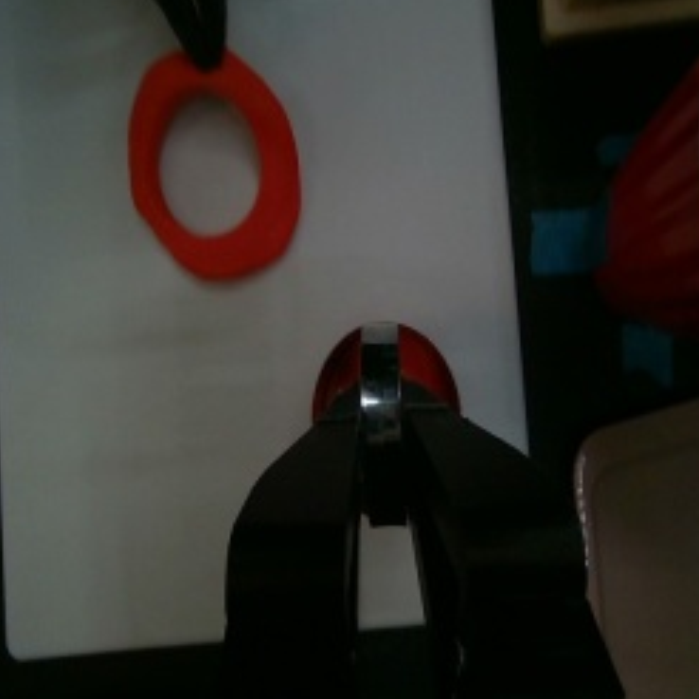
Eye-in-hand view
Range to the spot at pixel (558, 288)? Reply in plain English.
I'd say 9 inches.
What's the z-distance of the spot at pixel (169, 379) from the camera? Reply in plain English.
9 inches from the camera.
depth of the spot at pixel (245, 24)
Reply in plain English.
Its depth is about 10 inches.
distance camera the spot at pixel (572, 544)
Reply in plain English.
The depth is 3 inches.
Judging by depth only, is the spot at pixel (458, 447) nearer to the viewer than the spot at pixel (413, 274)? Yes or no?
yes
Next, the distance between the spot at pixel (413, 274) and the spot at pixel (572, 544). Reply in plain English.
Roughly 7 inches in a straight line.
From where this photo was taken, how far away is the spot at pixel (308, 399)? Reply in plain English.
Its depth is about 9 inches.
